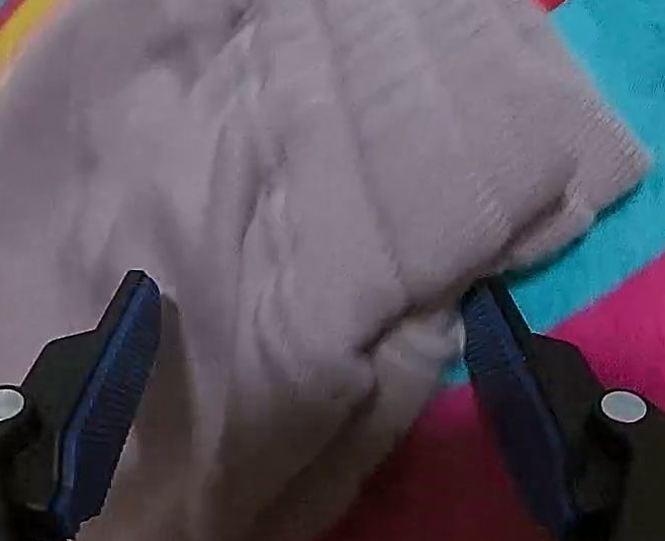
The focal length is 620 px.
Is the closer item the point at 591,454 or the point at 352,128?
the point at 591,454

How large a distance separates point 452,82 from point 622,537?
92 millimetres

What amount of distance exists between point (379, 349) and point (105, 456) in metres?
0.055

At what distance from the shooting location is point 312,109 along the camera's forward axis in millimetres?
132

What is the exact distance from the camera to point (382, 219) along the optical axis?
11.9 cm

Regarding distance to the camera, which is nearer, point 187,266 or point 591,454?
point 591,454

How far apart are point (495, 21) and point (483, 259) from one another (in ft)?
0.167

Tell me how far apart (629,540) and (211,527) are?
0.313 ft

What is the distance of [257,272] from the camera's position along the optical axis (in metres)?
0.129

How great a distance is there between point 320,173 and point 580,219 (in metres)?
0.053

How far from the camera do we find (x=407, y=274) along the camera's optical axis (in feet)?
0.378

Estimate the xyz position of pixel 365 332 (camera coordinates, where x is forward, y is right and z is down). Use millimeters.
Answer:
(117, 6, 12)

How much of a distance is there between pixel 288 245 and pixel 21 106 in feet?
0.414

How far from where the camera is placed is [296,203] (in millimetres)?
128

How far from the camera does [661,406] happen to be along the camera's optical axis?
4.08 inches

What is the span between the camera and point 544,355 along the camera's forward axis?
91 millimetres

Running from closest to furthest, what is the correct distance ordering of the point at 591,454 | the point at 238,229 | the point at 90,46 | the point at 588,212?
the point at 591,454
the point at 588,212
the point at 238,229
the point at 90,46

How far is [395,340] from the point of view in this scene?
0.391 ft

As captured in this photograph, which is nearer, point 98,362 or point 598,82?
point 98,362

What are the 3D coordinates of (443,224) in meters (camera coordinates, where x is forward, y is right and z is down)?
(0.114, 0.020, -0.008)

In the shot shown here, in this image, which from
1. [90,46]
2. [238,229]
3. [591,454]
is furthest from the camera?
[90,46]

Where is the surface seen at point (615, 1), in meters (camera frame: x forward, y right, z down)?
(0.121, 0.066, -0.058)

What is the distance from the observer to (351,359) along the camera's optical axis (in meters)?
0.118
